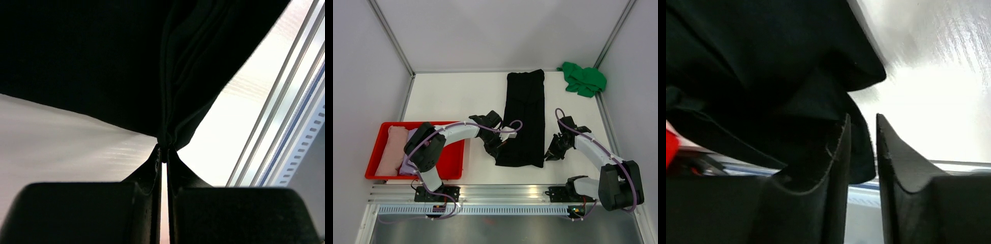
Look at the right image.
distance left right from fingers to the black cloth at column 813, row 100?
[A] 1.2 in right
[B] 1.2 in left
[B]
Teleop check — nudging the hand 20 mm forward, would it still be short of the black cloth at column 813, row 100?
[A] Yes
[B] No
[A]
